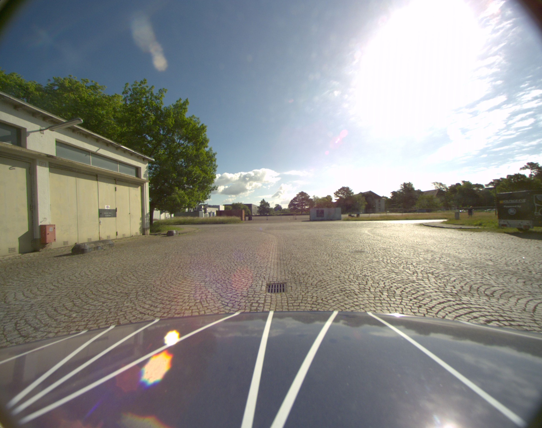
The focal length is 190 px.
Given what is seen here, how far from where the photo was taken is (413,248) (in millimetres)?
8573

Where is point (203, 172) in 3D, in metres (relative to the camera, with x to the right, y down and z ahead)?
(-7.46, -4.69, 20.73)

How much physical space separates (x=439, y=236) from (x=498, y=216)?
361 centimetres

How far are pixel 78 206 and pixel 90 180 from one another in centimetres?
154

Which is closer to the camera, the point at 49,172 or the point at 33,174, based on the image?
the point at 33,174

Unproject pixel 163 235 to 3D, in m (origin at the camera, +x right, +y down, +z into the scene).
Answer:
(-8.14, 1.44, 14.23)

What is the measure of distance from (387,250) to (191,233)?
14533mm

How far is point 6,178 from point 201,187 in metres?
14.1

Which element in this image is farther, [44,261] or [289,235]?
[289,235]

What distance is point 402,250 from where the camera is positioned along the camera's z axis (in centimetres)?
802

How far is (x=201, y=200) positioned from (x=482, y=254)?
73.7 feet

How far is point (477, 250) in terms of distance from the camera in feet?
25.1

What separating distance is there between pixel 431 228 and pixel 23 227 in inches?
1022

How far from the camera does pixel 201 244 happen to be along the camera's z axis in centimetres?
1029

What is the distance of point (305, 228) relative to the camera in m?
19.8

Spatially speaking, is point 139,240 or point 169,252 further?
point 139,240

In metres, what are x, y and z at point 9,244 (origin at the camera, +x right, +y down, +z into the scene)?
(-9.51, 1.03, 6.90)

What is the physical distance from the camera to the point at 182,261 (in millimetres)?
6687

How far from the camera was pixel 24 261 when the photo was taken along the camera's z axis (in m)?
6.76

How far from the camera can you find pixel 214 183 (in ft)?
74.0

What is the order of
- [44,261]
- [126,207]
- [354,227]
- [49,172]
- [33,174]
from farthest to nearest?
[354,227]
[126,207]
[49,172]
[33,174]
[44,261]

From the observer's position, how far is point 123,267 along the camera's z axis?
597cm

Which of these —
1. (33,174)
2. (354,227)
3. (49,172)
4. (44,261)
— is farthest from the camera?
(354,227)
